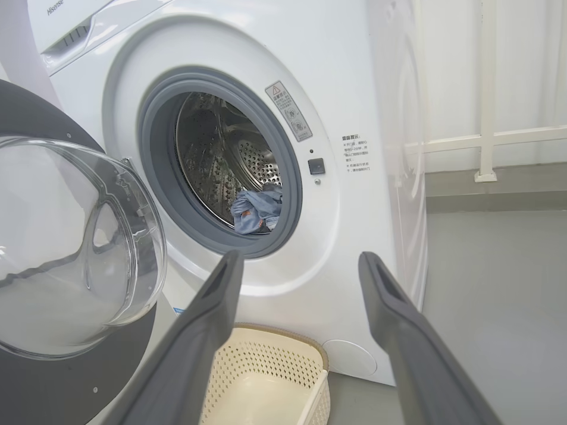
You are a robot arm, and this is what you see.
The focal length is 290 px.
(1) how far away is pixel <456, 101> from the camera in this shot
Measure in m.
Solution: About 1.171 metres from the camera.
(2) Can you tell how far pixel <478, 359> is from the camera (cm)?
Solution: That's 55.9 centimetres.
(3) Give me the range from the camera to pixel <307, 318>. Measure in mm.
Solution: About 546 millimetres.
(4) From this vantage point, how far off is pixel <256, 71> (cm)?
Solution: Its depth is about 39.7 centimetres.
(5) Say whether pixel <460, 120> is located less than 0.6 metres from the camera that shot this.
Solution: Nope.
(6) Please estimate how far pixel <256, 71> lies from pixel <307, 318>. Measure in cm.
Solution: About 42.3 centimetres apart.
